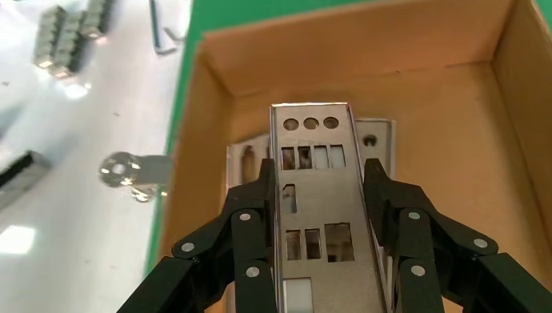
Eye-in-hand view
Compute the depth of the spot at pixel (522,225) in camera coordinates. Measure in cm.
16.4
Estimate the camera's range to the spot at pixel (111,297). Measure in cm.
33.1
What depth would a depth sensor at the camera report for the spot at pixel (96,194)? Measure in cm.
39.3
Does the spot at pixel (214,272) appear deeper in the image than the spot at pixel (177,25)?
No.
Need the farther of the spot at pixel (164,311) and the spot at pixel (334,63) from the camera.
spot at pixel (334,63)
